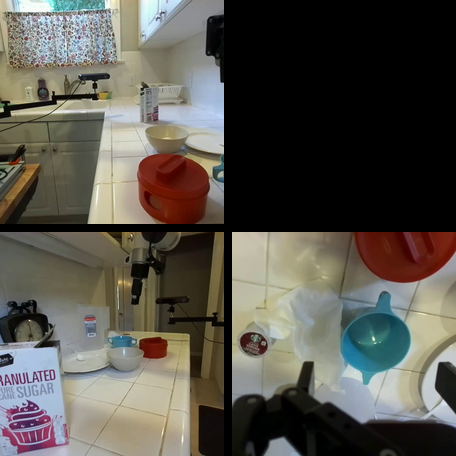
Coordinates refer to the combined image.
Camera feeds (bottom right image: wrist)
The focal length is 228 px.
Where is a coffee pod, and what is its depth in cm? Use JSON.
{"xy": [254, 344], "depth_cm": 33.6}
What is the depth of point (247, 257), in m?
0.323
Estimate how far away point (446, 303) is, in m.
0.354
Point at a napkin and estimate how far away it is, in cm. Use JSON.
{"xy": [320, 322], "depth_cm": 37.1}
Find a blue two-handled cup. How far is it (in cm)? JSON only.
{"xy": [376, 350], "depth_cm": 37.2}
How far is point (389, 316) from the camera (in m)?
0.350
